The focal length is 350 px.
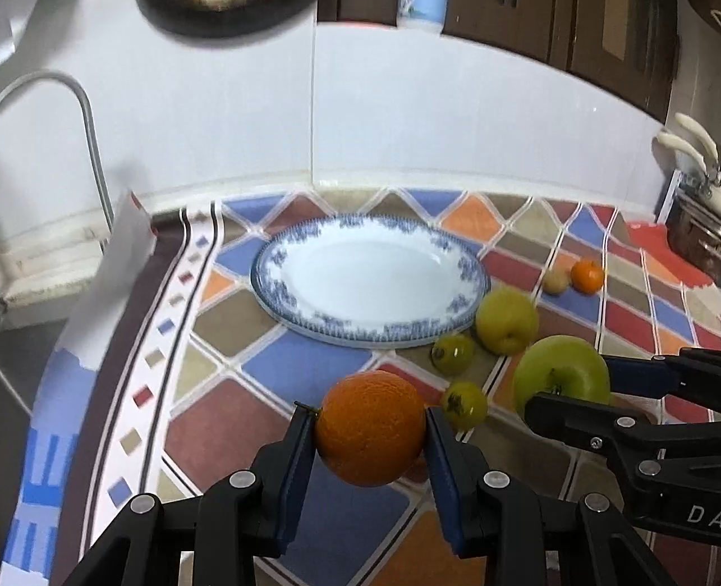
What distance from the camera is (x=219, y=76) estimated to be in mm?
305

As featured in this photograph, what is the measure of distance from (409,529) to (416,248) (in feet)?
0.921

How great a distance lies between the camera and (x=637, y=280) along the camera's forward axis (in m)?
0.367

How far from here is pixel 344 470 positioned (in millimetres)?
95

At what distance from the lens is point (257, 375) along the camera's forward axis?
0.220 m

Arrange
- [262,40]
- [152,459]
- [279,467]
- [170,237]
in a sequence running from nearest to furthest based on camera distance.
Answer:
1. [279,467]
2. [152,459]
3. [262,40]
4. [170,237]

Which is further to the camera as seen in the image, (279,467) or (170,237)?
(170,237)

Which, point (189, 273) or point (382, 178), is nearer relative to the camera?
point (189, 273)

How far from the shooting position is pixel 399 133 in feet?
1.288

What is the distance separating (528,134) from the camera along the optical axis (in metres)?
0.418

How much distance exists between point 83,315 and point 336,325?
0.224 m

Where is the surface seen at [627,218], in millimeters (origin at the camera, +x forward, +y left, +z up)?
(524, -525, 164)

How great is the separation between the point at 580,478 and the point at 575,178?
0.495m

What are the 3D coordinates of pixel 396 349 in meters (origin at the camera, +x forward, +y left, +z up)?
(0.244, -0.026, -0.041)

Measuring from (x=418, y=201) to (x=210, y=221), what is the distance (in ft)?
0.826

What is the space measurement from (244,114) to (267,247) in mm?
163

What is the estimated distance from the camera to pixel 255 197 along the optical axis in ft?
1.245

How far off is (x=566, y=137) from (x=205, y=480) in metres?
0.597

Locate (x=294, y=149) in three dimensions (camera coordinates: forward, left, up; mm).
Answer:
(379, 78, 172)

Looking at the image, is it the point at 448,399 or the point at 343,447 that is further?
the point at 448,399

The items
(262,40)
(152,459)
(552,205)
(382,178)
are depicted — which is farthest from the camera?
(552,205)

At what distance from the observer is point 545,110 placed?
1.305 ft

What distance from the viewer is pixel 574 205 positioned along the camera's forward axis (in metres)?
0.464
